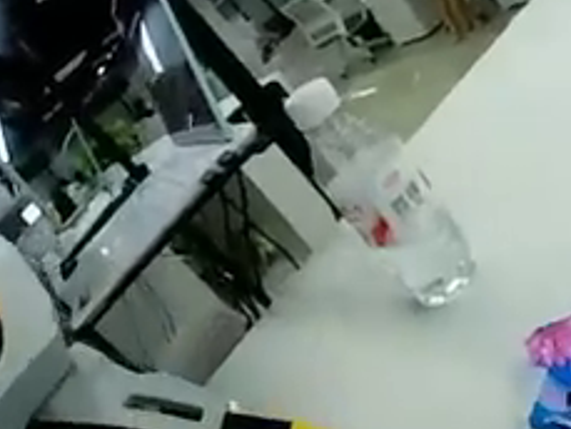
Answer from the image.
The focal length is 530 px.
From where this photo was taken, how far away is the bottle at pixel x=387, y=200? No need to be exact.
=> 322 mm
gripper aperture needed for the bottle at pixel x=387, y=200? No need to be exact.
=> 52 mm
